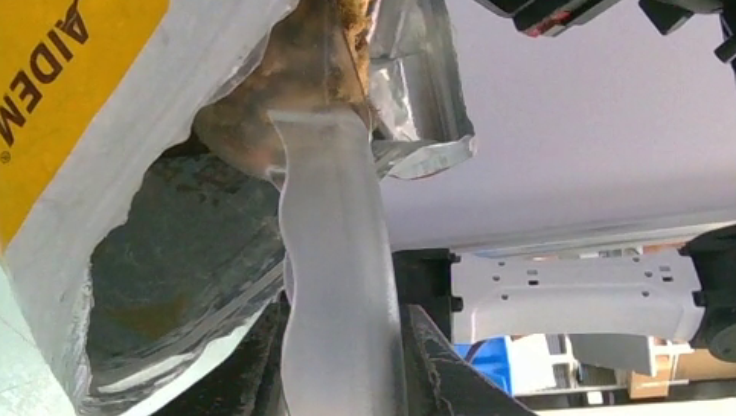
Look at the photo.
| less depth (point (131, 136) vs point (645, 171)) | point (131, 136) |
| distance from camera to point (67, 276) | 5.9 inches |
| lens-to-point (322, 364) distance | 4.6 inches |
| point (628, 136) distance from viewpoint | 31.9 inches |
